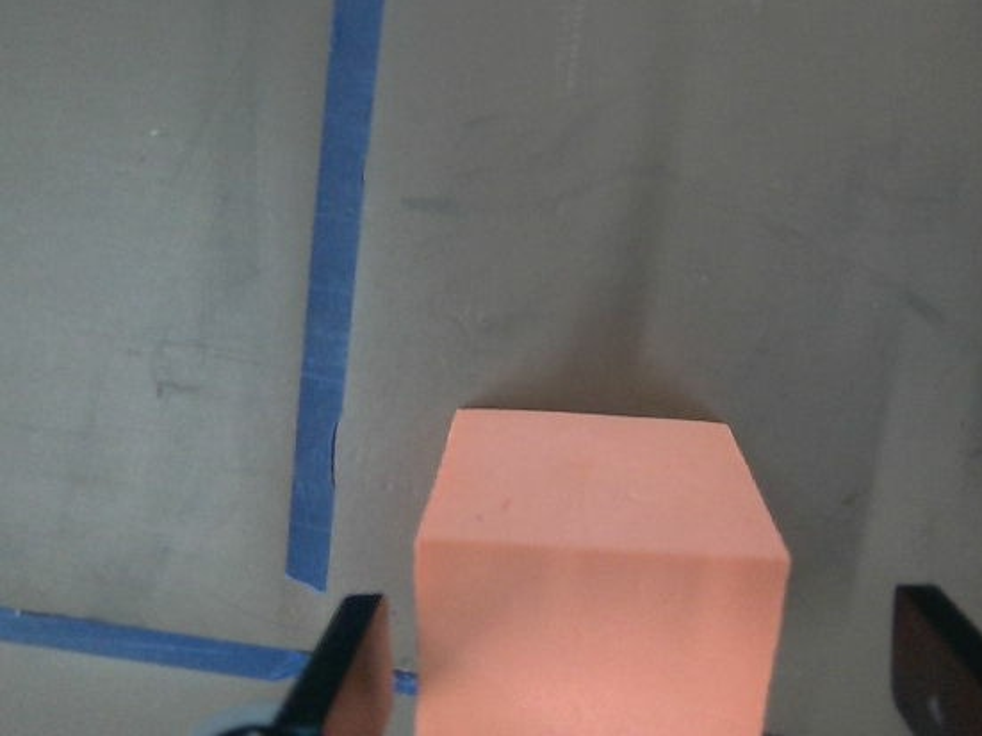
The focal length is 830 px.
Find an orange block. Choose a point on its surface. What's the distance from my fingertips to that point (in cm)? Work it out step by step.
Where the fingertips would meet: pixel (635, 609), depth ≈ 16.0 cm
Orange block: pixel (603, 556), depth ≈ 13.4 cm
Forward = object depth - fingertip depth = 13.4 - 16.0 = -2.6 cm
Right of the fingertips ≈ -0.7 cm
Down from the fingertips ≈ -1.8 cm
Distance = sqrt(forward^2 + right^2 + down^2) = sqrt((-2.6)^2 + (-0.7)^2 + (-1.8)^2) = 3.2 cm
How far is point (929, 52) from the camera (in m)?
0.172
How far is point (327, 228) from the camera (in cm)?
18.1
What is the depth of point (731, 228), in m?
0.181
